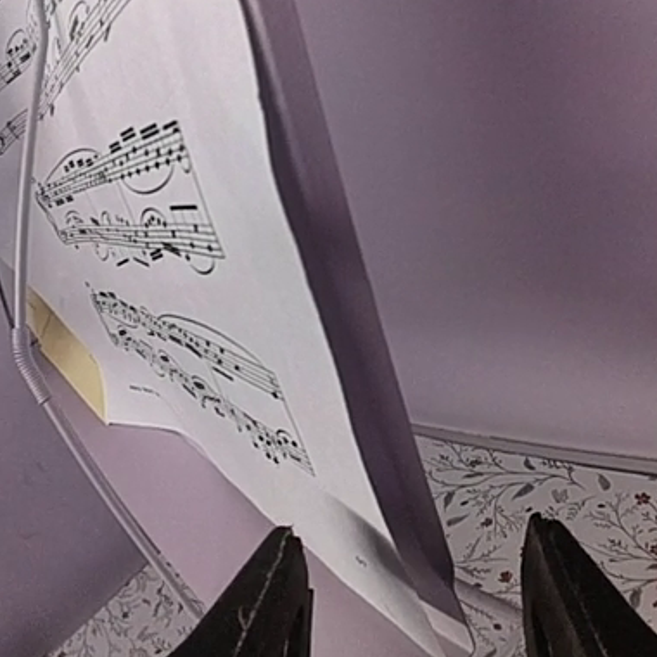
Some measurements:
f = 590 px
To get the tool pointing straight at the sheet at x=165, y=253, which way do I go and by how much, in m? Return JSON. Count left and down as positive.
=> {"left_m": 0.052, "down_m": -0.037}
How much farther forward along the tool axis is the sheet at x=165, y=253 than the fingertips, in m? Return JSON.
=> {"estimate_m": 0.043}
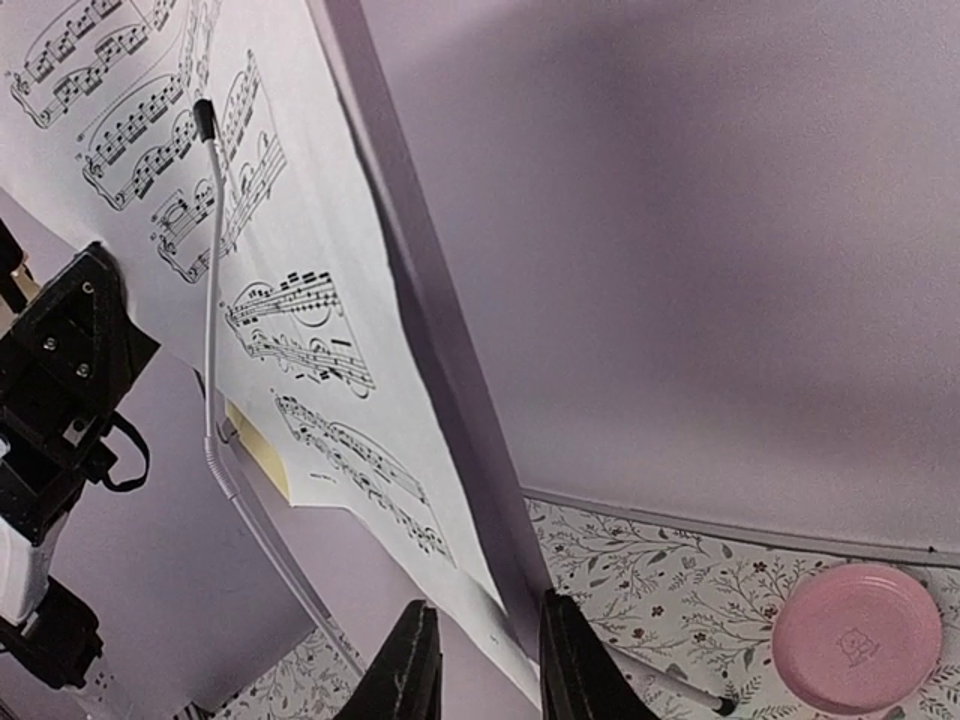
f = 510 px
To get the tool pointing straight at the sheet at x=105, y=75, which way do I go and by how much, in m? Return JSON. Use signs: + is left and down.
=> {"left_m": 0.138, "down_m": -0.124}
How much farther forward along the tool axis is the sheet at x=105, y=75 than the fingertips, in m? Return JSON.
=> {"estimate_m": 0.100}
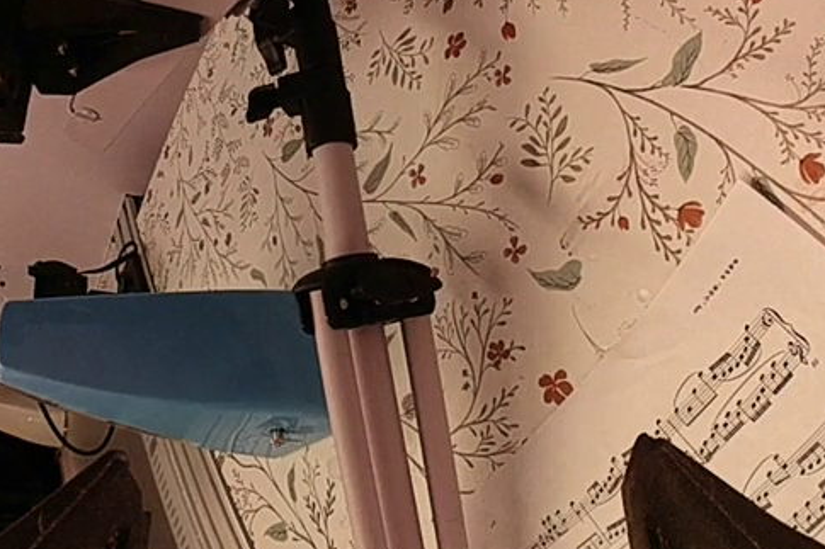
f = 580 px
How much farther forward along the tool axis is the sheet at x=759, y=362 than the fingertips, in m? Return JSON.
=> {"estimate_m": 0.067}
